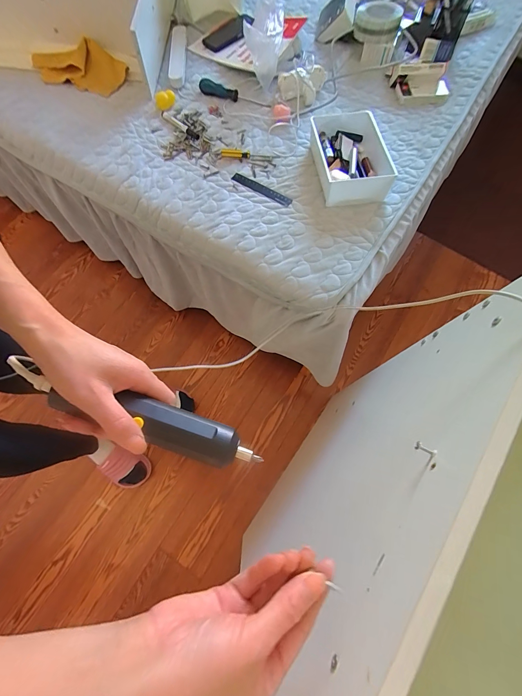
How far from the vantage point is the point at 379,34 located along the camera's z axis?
0.801 metres

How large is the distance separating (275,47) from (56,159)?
61.4 centimetres

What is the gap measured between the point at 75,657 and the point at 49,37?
126.0 cm

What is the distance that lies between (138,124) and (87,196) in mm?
231

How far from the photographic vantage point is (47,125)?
2.462ft

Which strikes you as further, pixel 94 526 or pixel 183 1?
pixel 183 1

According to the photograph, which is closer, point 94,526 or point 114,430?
point 114,430

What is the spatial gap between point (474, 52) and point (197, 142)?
0.866m

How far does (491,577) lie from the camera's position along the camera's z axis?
22.9 centimetres

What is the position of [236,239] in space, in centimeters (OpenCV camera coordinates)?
(-5.2, -23.0, 64.1)

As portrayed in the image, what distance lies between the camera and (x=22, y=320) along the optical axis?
0.225 m

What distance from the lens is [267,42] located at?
2.467 feet

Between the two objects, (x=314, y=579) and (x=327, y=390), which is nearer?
(x=314, y=579)

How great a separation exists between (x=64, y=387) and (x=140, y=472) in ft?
2.393

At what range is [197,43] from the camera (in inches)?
35.20

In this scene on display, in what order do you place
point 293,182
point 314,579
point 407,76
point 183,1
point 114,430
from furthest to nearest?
point 183,1 > point 407,76 > point 293,182 > point 114,430 > point 314,579

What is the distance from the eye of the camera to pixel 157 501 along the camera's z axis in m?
0.882

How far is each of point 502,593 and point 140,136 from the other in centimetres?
100.8

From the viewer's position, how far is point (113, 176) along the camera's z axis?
70.6 centimetres

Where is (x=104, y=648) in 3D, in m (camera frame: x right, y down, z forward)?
(-0.090, 0.174, 0.174)

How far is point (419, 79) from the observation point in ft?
2.563

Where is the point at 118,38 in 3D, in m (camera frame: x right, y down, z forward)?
(-0.382, -0.831, 0.810)

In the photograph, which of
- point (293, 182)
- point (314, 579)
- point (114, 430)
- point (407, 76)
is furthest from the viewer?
point (407, 76)
